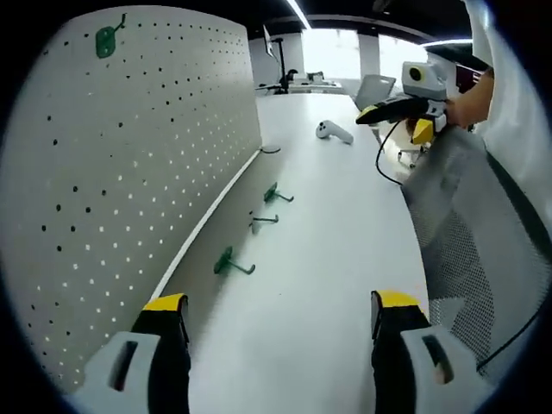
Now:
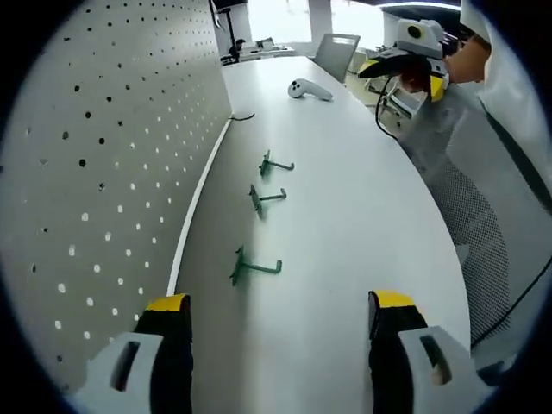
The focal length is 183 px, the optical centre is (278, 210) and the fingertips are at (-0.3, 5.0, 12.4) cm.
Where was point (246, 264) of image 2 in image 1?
[230, 262]
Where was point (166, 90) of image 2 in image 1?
[192, 114]
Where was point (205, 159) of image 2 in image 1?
[226, 181]
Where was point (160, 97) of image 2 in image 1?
[185, 119]
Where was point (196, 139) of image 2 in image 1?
[214, 160]
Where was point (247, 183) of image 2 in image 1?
[252, 206]
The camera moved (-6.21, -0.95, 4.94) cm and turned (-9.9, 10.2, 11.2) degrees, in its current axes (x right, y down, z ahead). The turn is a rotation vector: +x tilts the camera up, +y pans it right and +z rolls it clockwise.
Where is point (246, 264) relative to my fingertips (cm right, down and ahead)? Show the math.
Same point in image 1: (230, 262)
Lens distortion: small
Corrected for the turn = (230, 262) rotated by (9.9, -10.2, -11.2) degrees = (204, 243)
Shift in x = 204 − 246 = -42 px
Pixels from centre = 204 − 278 = -74 px
Depth = (focal length × move right − pixels from centre × move ahead) / shift = (183 × (-6.21) − (-74) × 4.94) / (-42) = (-1136.43 − (-365.56)) / (-42) = -770.87 / (-42) = 18.4 cm
Right of the camera ≈ -3.3 cm
Down from the camera ≈ 5.6 cm
Offset = (right, down, depth) − fingertips = (-3.3, 5.6, 18.4) − (-0.3, 5.0, 12.4) = (-3.0, 0.6, 6.0) cm
Between the fingers? no
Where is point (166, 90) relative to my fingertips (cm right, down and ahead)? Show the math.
Same point in image 1: (192, 114)
Lens distortion: too large to triangulate
Depth by eye ≈ 14.8 cm
Right of the camera ≈ -13.0 cm
Down from the camera ≈ -13.9 cm
Offset = (right, down, depth) − fingertips = (-13.0, -13.9, 14.8) − (-0.3, 5.0, 12.4) = (-12.7, -18.9, 2.4) cm
Between the fingers? no
